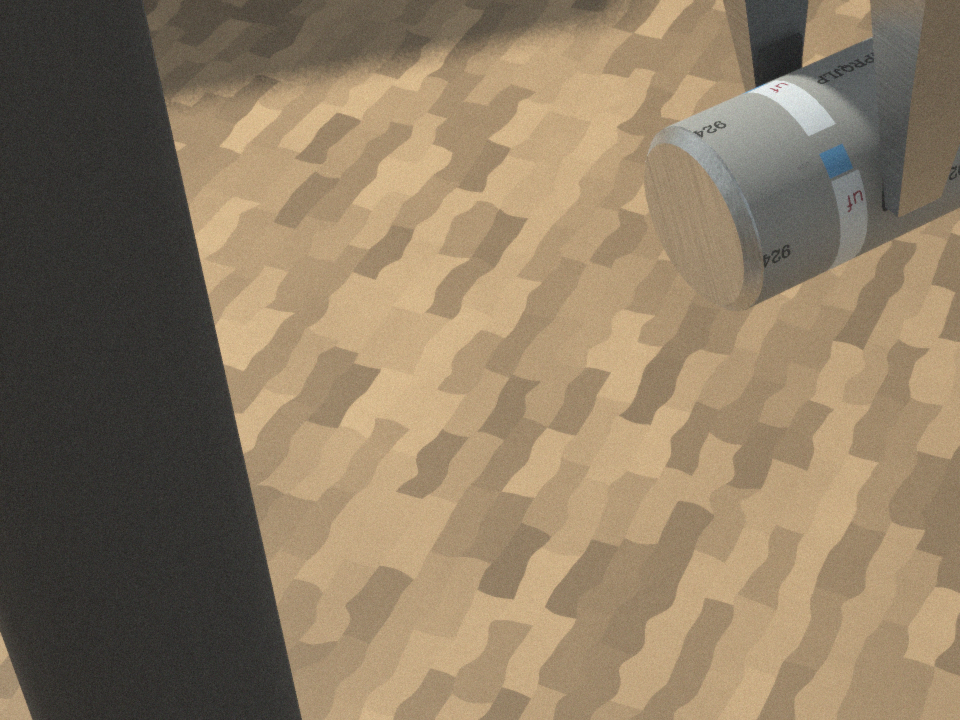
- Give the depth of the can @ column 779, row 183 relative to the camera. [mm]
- 758 mm
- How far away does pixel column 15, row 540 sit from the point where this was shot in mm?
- 472 mm
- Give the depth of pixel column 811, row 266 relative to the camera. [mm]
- 777 mm
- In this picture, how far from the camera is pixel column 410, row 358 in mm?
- 1224 mm
